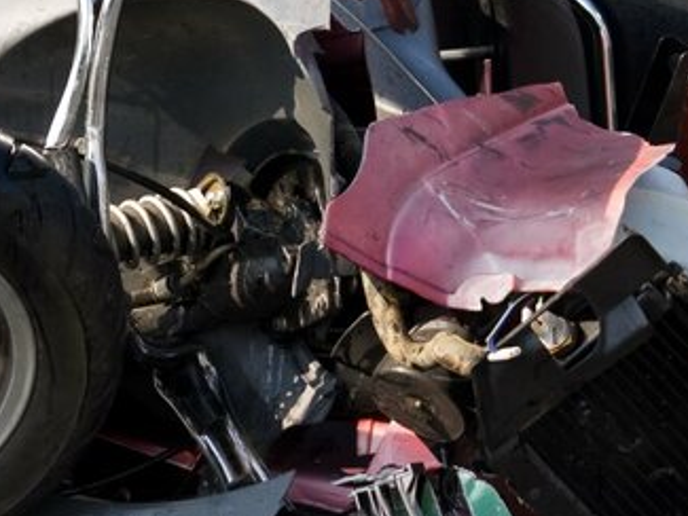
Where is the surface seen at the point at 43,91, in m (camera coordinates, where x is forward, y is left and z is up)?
(9.41, 0.54, 0.30)

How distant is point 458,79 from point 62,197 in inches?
78.0

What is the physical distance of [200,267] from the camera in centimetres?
925

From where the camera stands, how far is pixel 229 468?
9.06 meters

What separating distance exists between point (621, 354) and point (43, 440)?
969 millimetres

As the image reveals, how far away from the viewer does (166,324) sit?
366 inches

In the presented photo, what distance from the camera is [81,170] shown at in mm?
8955

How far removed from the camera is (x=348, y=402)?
9.26 m

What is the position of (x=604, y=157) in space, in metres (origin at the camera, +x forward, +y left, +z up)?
(8.62, -0.43, 0.17)

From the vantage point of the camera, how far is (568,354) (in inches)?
331

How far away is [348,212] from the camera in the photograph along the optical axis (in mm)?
8478

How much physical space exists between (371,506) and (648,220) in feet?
2.61

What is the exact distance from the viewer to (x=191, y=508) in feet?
29.1

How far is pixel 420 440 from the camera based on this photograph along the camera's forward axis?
9.01 m

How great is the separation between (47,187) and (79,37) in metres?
0.65

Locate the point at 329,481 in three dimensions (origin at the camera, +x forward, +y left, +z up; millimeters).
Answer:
(9162, 26, -392)

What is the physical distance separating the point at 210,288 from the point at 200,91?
0.38 meters

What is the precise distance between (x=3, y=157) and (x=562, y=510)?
110 cm
